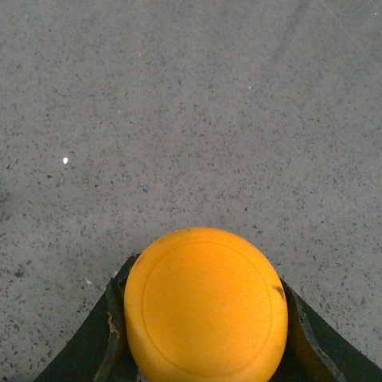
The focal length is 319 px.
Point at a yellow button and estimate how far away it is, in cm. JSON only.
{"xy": [206, 306], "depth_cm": 7.0}
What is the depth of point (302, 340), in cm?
6.5
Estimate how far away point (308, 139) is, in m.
0.26
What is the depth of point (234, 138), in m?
0.25
